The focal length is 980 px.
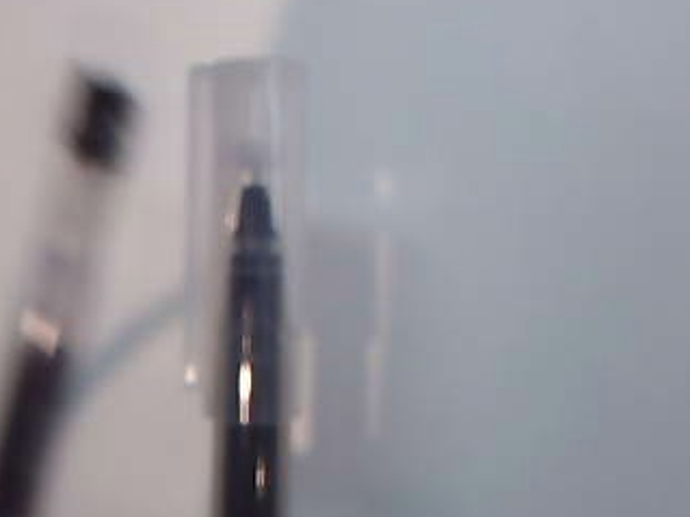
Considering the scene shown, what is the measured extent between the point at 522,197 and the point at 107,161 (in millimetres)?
59

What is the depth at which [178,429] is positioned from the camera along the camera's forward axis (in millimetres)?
141

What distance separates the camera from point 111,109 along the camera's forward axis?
0.139 metres

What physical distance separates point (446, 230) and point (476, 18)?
0.028m

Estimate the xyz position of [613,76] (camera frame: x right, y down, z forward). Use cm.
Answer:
(3.4, -2.3, 12.5)

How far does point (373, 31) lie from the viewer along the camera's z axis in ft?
0.434

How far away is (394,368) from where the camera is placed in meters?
0.133

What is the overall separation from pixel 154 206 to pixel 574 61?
0.201ft

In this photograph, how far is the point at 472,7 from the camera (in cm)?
12.9

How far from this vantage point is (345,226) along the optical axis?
0.134 m

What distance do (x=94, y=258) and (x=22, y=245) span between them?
0.012 m

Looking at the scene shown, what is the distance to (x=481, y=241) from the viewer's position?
0.427 feet

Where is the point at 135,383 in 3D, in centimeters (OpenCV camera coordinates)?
(-3.0, 1.8, 14.2)

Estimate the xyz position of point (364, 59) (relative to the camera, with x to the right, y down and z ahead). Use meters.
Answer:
(0.003, -0.027, 0.133)

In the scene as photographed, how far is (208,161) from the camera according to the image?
0.137 metres

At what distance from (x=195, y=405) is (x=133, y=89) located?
46 millimetres

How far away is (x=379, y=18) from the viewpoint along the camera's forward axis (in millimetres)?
132

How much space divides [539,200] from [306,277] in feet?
0.109
